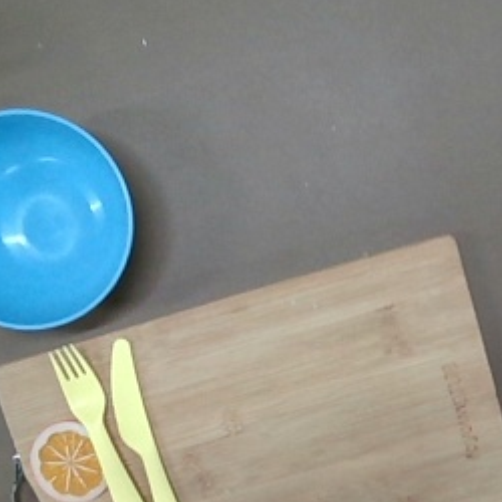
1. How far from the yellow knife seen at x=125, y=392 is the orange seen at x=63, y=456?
About 6.3 cm apart.
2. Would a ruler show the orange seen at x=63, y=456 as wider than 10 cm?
nope
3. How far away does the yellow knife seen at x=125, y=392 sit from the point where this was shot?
Roughly 52.8 cm from the viewpoint.
